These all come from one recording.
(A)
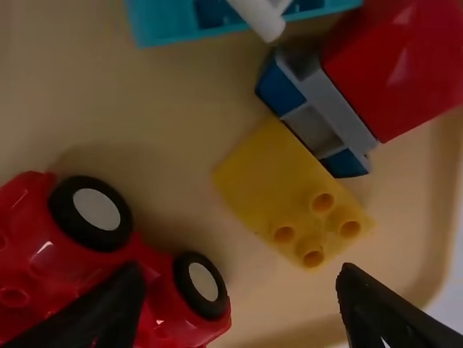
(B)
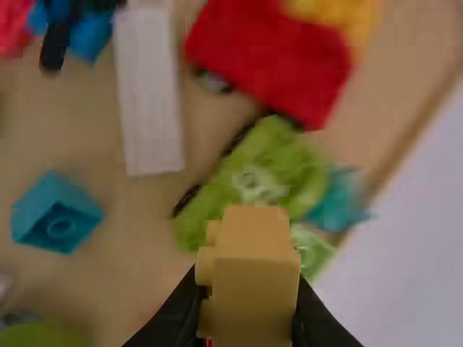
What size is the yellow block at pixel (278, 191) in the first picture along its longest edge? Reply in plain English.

Estimated 2.1 inches.

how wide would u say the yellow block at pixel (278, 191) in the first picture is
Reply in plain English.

It measures about 1.2 inches.

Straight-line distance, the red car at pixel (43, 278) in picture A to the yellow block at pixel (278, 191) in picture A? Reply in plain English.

My estimate is 2.8 inches.

